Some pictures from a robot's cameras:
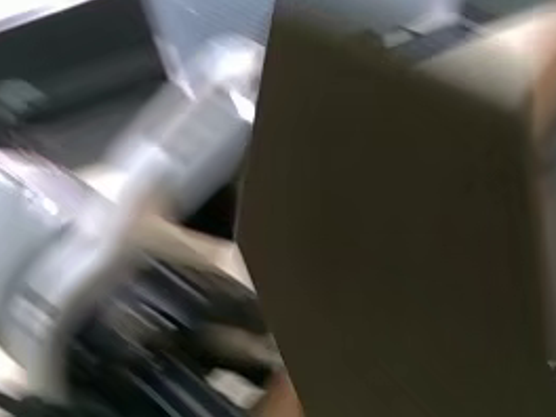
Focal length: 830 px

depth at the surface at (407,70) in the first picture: 10.1 centimeters
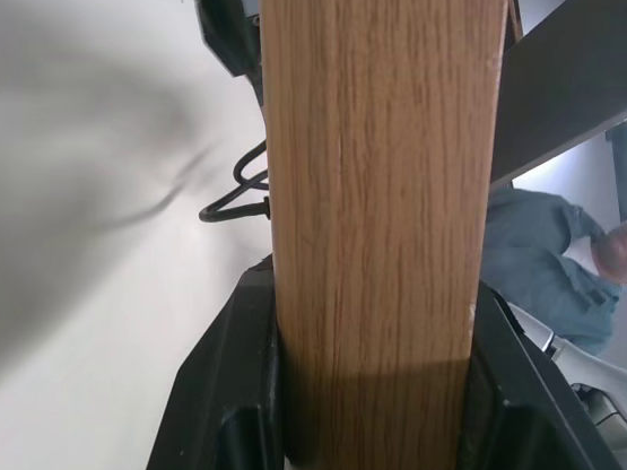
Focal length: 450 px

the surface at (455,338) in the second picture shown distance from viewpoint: 6.4 centimeters
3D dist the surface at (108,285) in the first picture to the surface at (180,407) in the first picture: 4.0 centimeters
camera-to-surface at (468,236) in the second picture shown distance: 6.1 centimeters
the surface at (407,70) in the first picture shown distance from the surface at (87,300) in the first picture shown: 13.0 centimeters
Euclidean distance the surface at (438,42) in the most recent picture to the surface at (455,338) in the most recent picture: 4.1 centimeters
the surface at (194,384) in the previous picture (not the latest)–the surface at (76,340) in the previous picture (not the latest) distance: 3.6 centimeters
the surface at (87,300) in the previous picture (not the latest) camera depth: 20.7 centimeters
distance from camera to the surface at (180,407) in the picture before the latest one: 18.7 centimeters
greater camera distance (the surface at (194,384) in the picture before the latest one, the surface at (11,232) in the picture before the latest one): the surface at (11,232) in the picture before the latest one
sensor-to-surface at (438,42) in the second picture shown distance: 5.7 centimeters
